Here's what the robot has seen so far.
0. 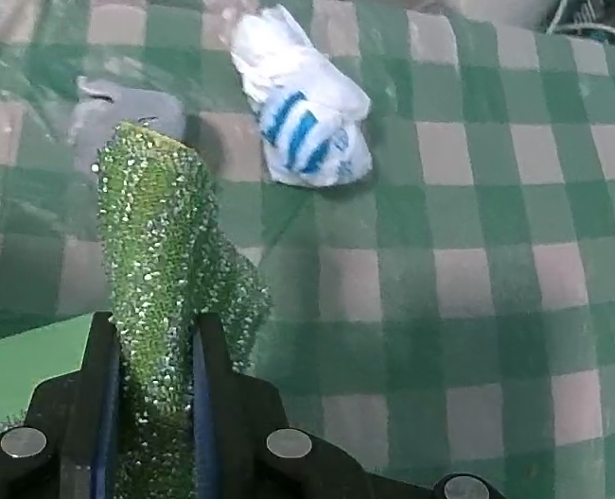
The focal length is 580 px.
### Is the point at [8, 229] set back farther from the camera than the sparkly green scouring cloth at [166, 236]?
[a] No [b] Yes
b

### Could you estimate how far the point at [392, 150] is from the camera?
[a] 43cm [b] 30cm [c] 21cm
b

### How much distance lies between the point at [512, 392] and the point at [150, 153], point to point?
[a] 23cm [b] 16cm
a

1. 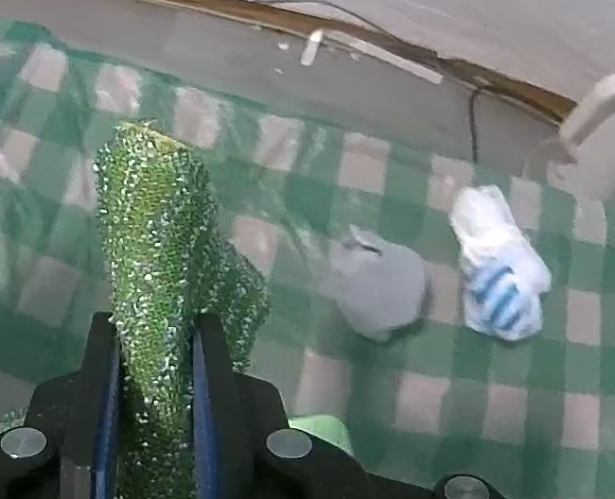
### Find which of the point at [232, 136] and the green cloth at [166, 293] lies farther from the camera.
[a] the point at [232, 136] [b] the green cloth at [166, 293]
a

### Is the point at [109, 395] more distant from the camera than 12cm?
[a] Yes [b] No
b

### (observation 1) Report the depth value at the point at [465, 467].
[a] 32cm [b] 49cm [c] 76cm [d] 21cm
a

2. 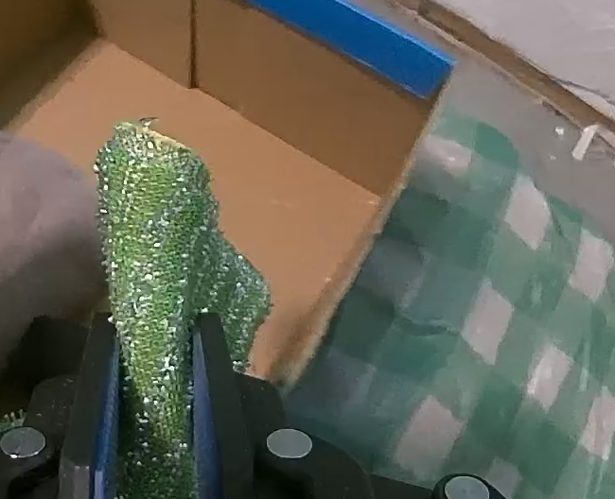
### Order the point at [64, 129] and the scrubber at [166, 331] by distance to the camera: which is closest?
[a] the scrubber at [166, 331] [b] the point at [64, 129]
a

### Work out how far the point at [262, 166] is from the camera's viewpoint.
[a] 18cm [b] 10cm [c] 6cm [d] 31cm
d

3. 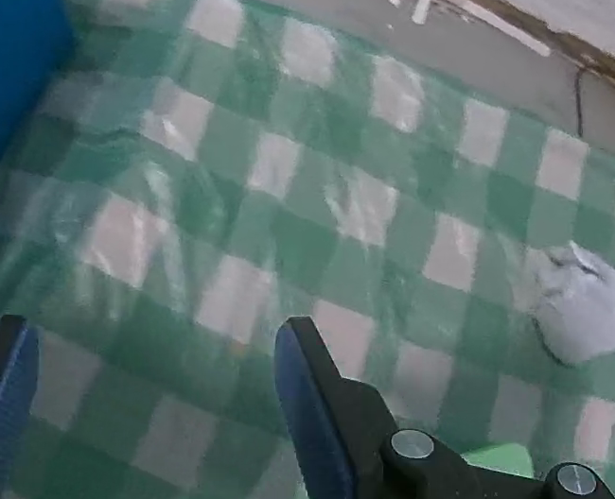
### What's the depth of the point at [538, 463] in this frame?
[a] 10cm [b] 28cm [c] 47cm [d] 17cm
b

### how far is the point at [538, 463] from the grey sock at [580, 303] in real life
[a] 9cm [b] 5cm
a

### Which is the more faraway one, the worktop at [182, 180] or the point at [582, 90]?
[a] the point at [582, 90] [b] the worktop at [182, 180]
a

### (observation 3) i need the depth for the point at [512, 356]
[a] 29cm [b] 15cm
a

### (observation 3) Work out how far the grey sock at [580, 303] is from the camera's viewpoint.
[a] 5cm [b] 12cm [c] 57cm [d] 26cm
d

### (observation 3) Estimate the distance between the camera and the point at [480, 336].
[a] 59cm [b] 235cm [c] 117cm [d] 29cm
d

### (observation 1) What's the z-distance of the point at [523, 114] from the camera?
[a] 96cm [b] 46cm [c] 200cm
a

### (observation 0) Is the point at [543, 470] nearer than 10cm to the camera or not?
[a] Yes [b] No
b

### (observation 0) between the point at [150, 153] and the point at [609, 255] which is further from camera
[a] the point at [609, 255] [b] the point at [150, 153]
a

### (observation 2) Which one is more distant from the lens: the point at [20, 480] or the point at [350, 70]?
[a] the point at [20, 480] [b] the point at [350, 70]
b

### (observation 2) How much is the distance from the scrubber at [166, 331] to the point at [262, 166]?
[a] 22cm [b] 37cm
a

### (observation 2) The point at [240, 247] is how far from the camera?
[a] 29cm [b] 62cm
a

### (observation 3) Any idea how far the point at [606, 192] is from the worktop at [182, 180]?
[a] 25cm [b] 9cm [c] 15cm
a

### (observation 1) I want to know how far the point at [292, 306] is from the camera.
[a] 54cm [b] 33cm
b

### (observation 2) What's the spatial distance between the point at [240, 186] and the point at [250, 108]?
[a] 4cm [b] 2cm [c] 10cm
a

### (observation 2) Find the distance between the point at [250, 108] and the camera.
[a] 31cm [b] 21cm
a

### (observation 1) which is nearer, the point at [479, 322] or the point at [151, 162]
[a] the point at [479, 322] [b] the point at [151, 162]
b

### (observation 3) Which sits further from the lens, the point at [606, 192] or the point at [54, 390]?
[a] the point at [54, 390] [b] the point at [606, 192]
b

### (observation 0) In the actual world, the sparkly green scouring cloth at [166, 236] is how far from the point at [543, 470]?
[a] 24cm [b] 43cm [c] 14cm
a

